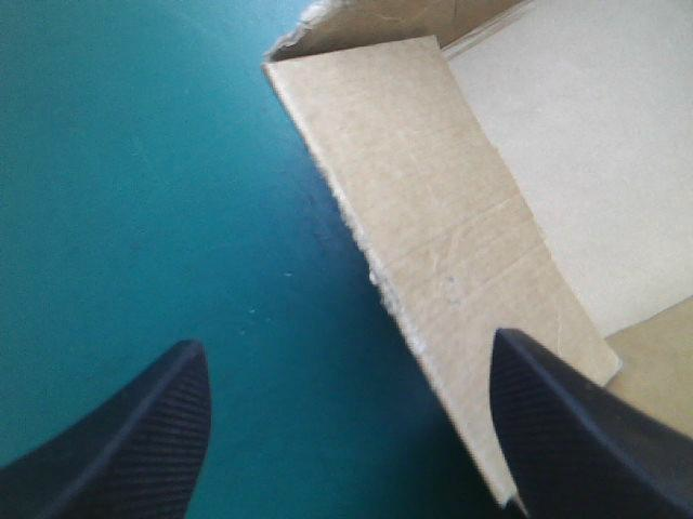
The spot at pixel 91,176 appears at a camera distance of 0.311 meters.
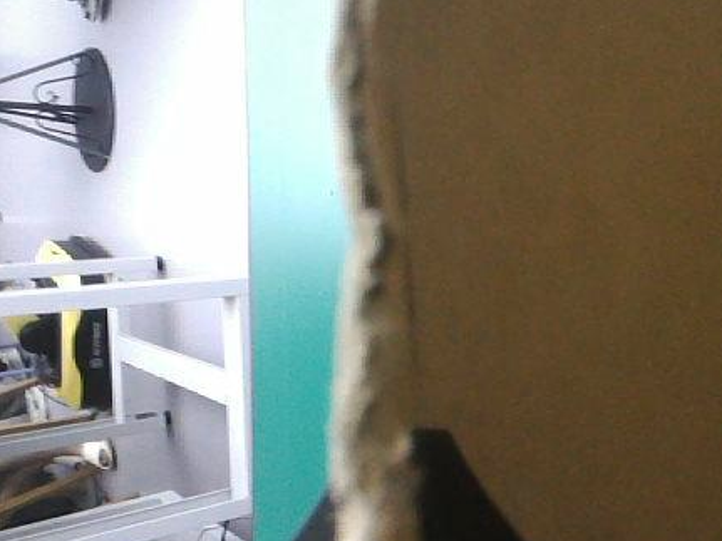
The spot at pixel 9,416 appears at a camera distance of 2.265 meters.
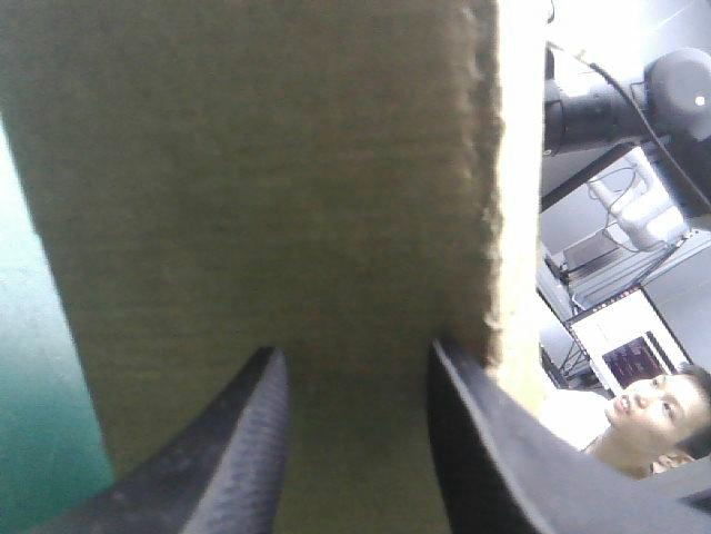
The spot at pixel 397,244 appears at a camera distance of 0.112 meters.
